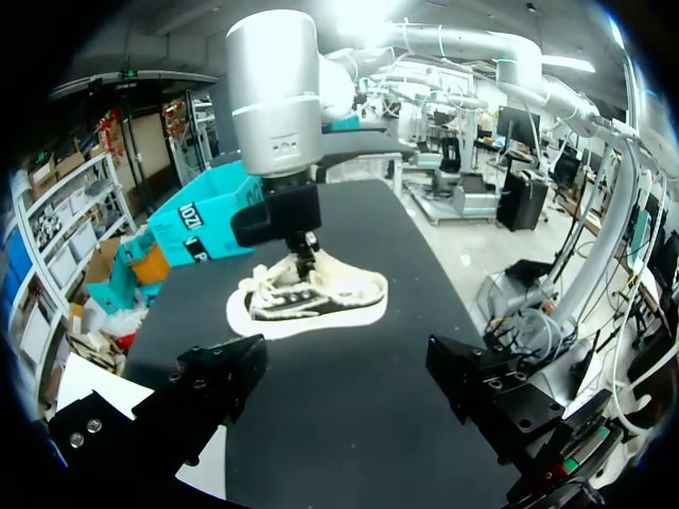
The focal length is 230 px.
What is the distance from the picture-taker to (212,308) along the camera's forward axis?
1.254 feet

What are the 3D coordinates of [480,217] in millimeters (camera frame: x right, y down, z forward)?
(1271, -406, 1830)

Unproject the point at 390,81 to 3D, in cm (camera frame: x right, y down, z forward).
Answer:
(29.3, -116.4, 108.8)

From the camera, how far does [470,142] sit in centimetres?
166.6

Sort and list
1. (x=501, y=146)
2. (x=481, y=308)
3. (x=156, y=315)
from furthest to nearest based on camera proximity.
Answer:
(x=501, y=146) → (x=481, y=308) → (x=156, y=315)

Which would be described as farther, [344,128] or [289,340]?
[344,128]

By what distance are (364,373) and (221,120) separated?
6.407 feet

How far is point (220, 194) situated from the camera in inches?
30.53

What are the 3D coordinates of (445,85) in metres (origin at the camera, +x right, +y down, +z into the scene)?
(0.769, -1.359, 1.212)

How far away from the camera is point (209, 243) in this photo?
0.473 meters

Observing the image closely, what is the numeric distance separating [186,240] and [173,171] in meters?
3.375

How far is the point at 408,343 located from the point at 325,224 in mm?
384

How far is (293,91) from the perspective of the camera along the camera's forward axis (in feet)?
0.521

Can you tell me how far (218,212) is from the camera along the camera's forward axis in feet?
1.412

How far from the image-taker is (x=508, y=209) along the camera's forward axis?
172.2cm

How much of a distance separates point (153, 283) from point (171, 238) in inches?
52.97

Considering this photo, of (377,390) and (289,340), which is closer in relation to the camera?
(377,390)

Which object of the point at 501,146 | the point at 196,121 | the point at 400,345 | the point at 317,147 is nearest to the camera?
the point at 317,147

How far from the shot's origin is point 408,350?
297mm

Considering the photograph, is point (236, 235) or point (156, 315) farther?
point (156, 315)

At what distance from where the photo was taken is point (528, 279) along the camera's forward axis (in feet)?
2.812

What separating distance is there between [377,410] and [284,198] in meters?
0.277

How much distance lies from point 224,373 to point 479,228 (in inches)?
86.19
